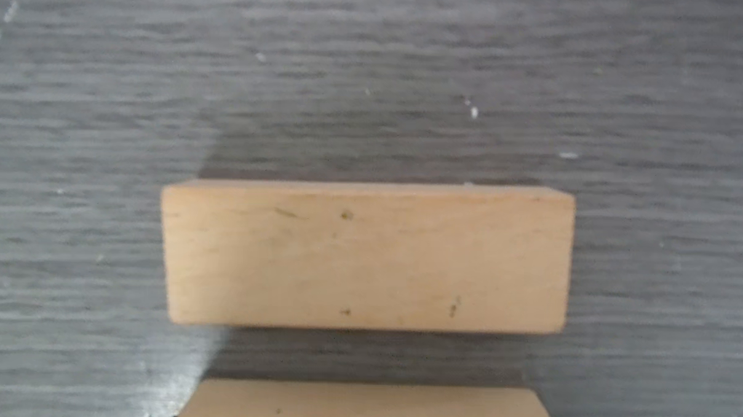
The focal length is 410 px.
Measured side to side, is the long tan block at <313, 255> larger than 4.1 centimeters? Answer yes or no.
no
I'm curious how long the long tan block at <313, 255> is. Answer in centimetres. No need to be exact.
~7 centimeters
